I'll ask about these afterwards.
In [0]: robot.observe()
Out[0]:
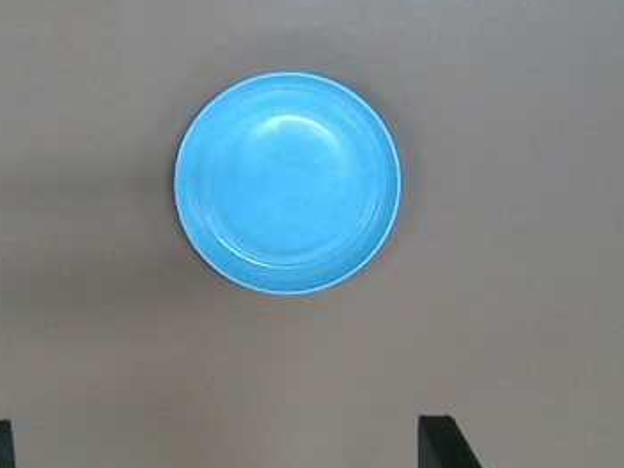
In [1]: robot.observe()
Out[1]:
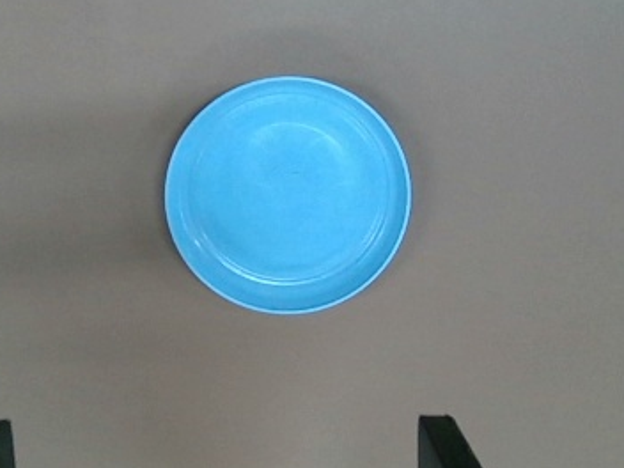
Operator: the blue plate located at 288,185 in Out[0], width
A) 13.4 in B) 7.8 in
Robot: B
